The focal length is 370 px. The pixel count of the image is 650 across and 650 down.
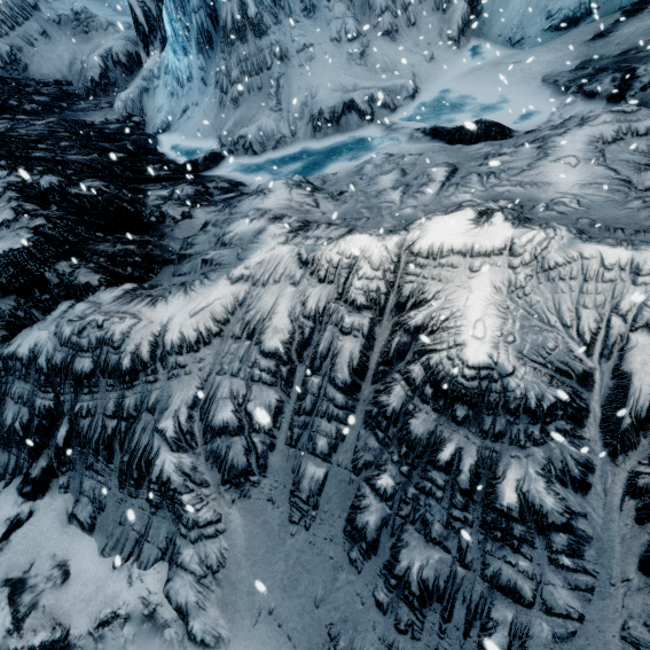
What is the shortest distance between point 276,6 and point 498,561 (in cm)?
1198

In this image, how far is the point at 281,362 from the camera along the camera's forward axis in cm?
367

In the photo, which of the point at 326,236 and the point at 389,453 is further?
the point at 326,236

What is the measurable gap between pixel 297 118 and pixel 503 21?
19.2 ft

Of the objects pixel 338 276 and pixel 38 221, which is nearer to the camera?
pixel 338 276

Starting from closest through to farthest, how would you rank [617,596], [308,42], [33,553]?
[617,596], [33,553], [308,42]

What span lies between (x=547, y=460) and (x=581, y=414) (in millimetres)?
410

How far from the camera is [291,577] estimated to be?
10.2ft

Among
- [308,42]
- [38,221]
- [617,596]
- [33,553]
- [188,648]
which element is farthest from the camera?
[308,42]

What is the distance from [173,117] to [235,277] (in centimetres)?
1062

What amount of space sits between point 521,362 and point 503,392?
26 centimetres

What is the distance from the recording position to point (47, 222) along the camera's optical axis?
5922mm

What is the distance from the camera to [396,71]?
948cm

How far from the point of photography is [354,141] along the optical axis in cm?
880

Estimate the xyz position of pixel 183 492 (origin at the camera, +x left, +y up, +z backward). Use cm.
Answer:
(140, -166, -353)

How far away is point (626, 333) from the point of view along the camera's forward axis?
267cm

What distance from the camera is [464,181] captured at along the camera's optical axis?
537 cm

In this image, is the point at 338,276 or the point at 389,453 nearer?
the point at 389,453

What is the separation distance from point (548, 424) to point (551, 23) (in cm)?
1068

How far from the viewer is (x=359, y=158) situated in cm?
810

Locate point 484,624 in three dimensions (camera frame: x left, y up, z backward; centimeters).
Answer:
(-107, -201, -242)

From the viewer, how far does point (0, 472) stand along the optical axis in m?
4.62

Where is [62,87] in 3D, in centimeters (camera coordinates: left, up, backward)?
(1133, 1020, -1589)
